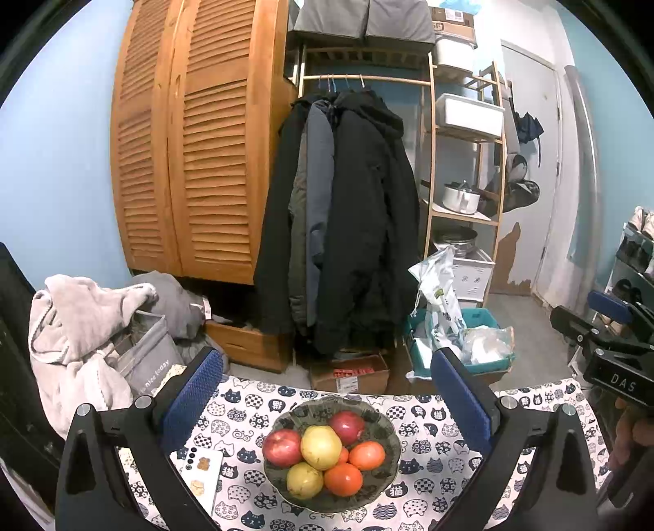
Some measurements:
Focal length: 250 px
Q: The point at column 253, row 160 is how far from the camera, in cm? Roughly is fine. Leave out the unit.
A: 64
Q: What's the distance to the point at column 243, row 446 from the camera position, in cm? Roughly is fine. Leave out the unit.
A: 40
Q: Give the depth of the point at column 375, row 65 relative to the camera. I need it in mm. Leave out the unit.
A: 788
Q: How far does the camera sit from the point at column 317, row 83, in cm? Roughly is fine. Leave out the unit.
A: 72
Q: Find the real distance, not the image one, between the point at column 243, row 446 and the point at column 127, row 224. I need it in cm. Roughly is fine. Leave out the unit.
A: 98
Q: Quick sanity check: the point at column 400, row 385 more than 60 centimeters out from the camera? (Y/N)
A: Y
